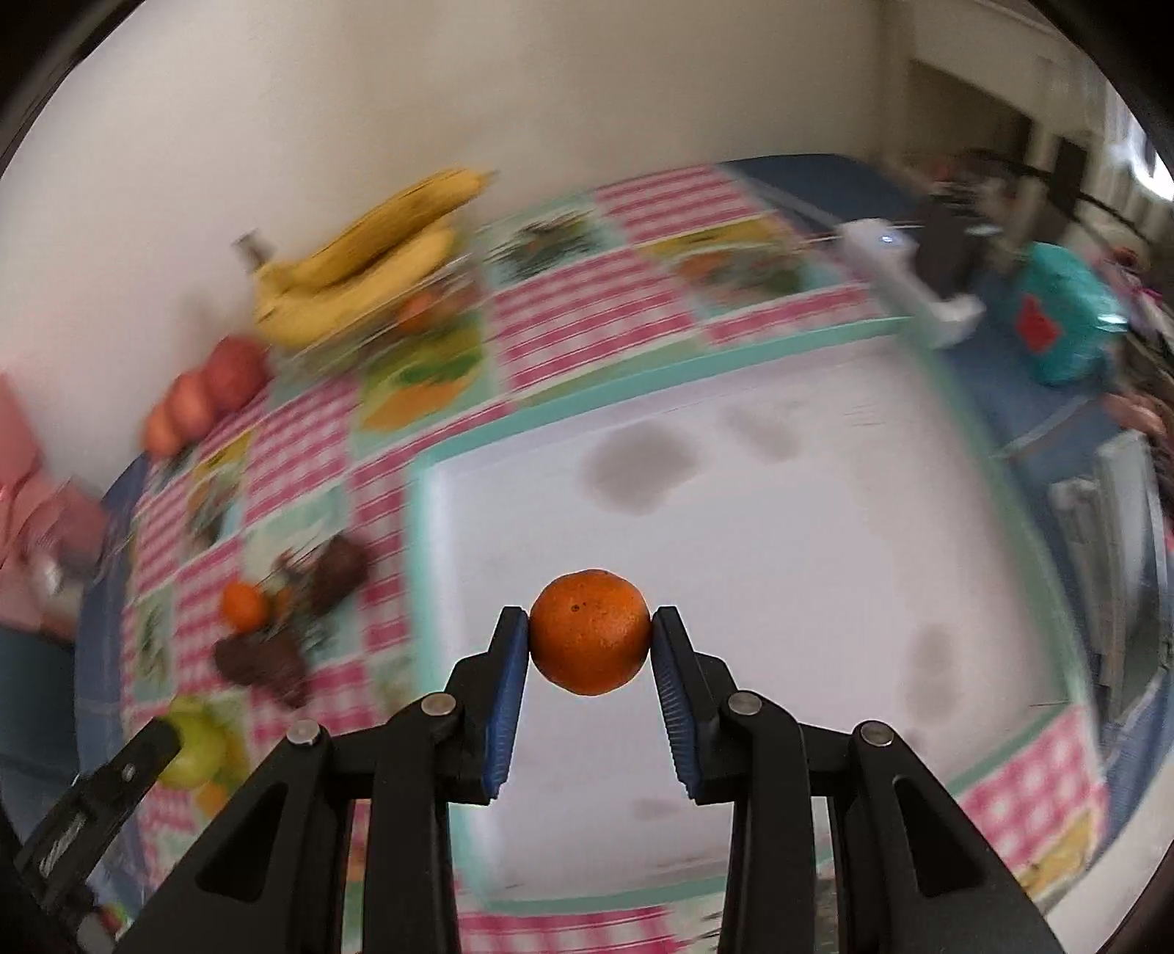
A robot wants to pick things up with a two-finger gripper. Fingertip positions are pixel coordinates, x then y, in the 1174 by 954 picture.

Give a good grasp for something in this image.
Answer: [[317, 551], [386, 598]]

